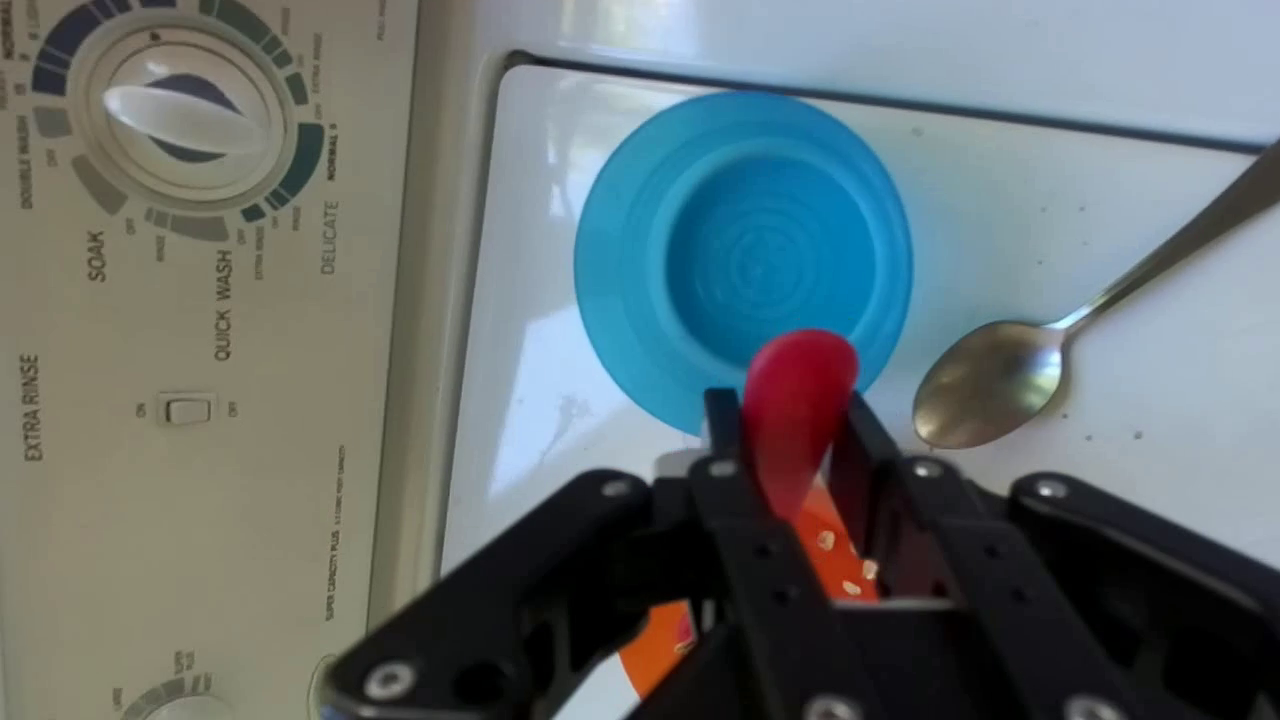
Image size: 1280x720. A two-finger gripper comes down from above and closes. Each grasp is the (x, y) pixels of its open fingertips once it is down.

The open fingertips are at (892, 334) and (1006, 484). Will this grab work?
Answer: Yes

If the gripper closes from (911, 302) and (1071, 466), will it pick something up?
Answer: No

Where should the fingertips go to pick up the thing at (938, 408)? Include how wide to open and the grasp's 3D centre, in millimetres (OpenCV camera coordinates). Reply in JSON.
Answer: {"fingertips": [[937, 314], [1041, 451]], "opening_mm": 57, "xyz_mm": [118, 6, 251]}

